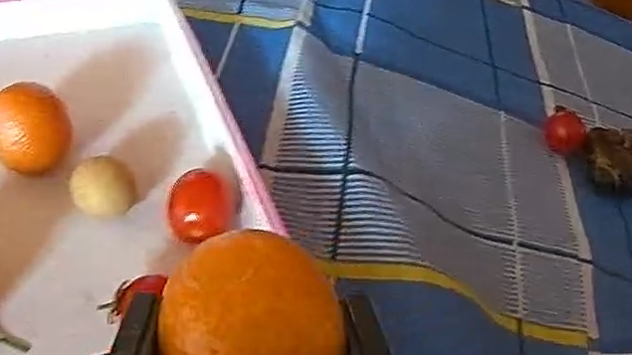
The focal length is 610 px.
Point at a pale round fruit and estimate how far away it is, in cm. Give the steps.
Pixel: (100, 186)
Endpoints: (71, 195), (133, 179)
Size in pixels = sqrt((133 - 71)^2 + (195 - 179)^2) = 64 px
True size: about 2.6 cm
Depth = focal length * true size / size in pixels = 610 * 2.6 / 64 = 24.8 cm
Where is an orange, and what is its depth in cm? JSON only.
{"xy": [249, 320], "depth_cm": 10.4}
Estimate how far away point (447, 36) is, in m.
0.402
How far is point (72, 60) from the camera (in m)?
0.322
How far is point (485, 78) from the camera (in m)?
0.374
